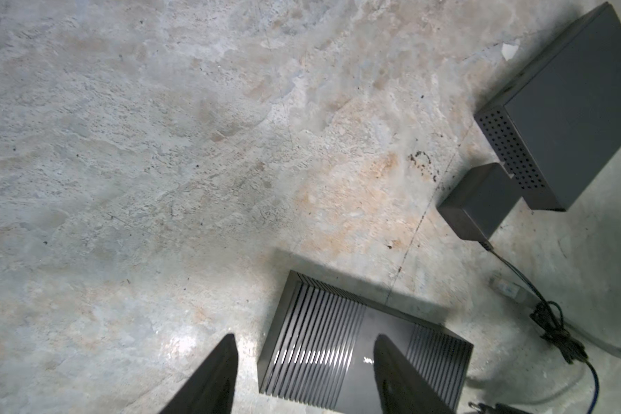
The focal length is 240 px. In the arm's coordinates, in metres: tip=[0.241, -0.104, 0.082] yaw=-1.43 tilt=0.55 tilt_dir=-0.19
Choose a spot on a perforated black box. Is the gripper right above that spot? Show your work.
Perforated black box: at (557, 122)
Where the gripper would land: (286, 302)
Error right in the image ~ 0.224 m
Error up in the image ~ 0.123 m
Image right, in the arm's axes = (cos(yaw), sin(yaw)) = (cos(-1.43), sin(-1.43)) = (0.140, -0.990)
Image up, in the arm's axes = (-sin(yaw), cos(yaw)) = (0.990, 0.140)
Move = error right * image right + error up * image up = 0.224 * (0.140, -0.990) + 0.123 * (0.990, 0.140) = (0.153, -0.205) m
Target = tip + move = (0.241, -0.104) + (0.153, -0.205) = (0.394, -0.309) m
Distance to move = sqrt(0.153**2 + (-0.205)**2) = 0.256 m
Lined up (within 0.02 m)? 0.256 >= 0.02, so no
